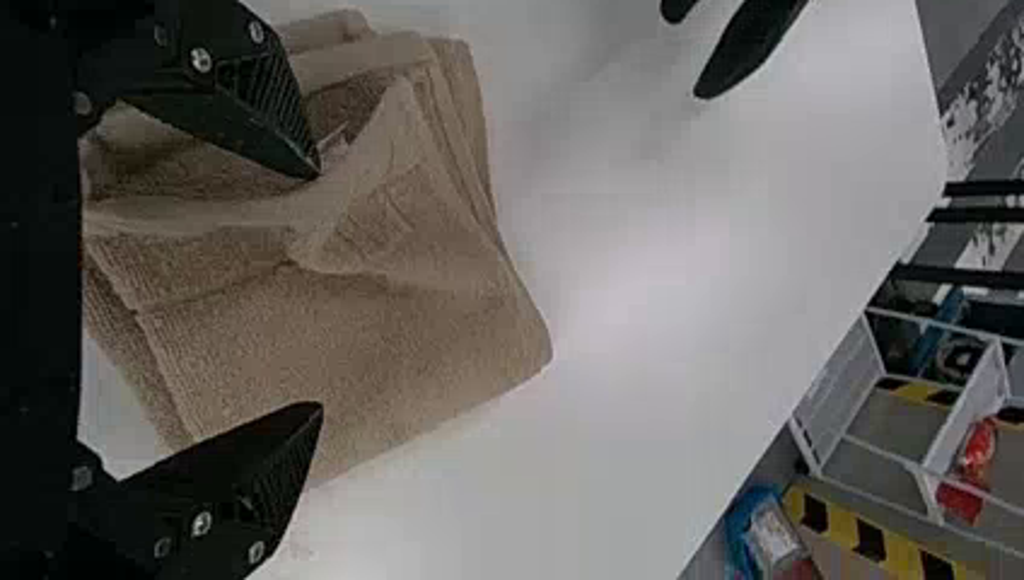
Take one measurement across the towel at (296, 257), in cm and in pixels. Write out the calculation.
True size ≈ 18.9 cm
Endpoints: (104, 352), (486, 164)
Apparent size = √((486 - 104)² + (352 - 164)²) = 426 px
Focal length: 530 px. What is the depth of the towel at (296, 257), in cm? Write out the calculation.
Distance from the camera = focal length × true size / apparent size = 530 × 18.9 / 426 = 23.5 cm
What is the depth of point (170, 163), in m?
0.208
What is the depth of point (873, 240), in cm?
54.6
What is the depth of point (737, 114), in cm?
41.6
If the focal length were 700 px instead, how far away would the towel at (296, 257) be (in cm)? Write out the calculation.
Distance from the camera = focal length × true size / apparent size = 700 × 18.9 / 426 = 31.1 cm
